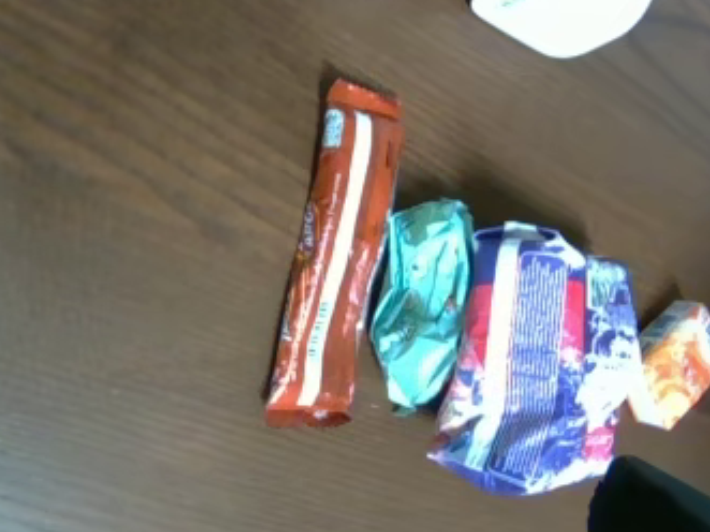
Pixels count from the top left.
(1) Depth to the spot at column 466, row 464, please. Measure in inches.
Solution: 14.3
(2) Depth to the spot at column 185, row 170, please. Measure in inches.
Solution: 12.8
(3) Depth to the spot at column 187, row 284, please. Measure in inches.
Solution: 12.9
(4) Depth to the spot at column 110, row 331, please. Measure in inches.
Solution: 12.1
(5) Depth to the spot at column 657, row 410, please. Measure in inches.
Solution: 18.9
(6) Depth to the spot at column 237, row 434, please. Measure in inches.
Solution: 13.5
